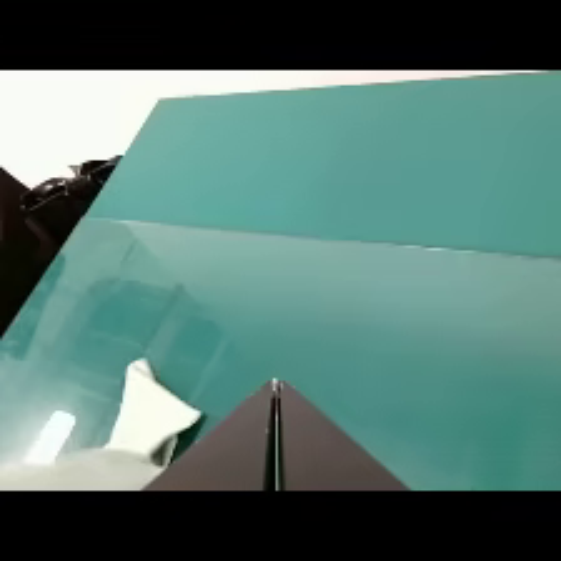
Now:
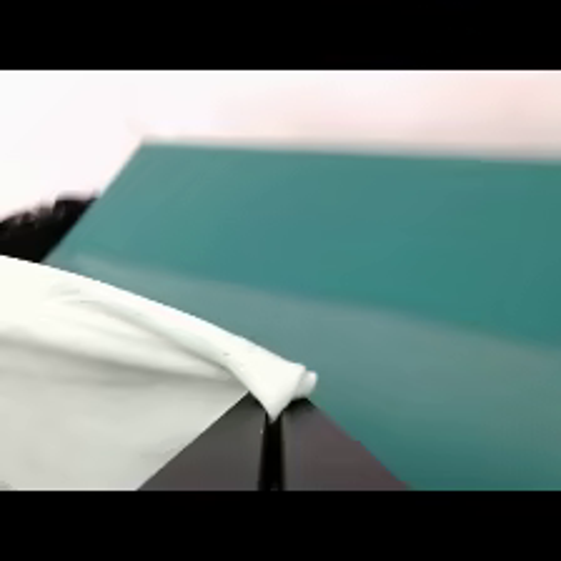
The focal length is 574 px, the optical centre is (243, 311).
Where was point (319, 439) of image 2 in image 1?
on the gripper
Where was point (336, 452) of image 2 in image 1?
on the gripper
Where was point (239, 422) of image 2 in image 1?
on the gripper
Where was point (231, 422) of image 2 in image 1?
on the gripper
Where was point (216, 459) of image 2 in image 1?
on the gripper
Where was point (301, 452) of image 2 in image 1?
on the gripper
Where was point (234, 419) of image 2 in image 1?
on the gripper
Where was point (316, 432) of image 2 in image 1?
on the gripper
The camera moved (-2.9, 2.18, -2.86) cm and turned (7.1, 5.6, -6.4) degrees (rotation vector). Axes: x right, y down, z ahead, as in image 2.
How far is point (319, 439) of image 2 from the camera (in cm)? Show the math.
In image 1: it moves with the camera, so can't triangulate
Depth: about 12.6 cm
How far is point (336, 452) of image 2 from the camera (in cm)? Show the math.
In image 1: it moves with the camera, so can't triangulate
Depth: about 12.1 cm
